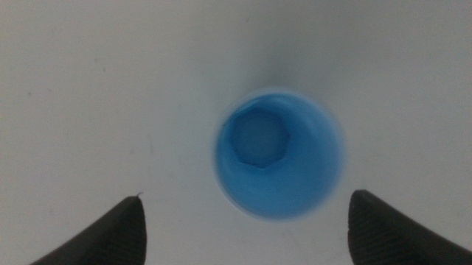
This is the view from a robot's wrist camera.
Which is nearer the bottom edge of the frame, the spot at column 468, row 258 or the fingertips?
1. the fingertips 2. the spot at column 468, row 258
2
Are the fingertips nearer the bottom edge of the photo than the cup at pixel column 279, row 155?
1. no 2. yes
2
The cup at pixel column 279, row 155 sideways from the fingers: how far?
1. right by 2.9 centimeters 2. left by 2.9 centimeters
1
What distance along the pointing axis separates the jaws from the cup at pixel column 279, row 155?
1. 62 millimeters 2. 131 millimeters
2
